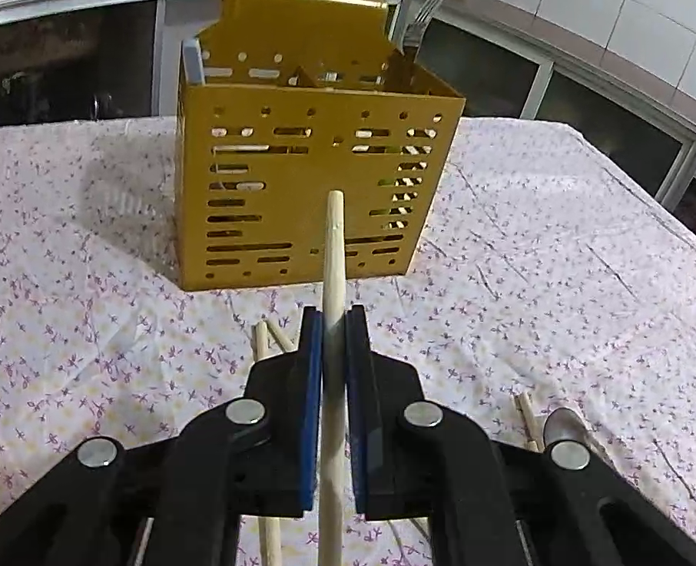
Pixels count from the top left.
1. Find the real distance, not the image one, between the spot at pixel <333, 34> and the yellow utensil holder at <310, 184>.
0.100 metres
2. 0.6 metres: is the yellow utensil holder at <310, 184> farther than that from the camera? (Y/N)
N
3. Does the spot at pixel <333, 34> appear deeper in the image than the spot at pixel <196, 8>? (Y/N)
N
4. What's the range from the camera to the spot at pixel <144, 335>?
0.239 metres
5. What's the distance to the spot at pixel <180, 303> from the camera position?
0.261 metres
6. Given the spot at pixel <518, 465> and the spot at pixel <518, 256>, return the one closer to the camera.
The spot at pixel <518, 465>
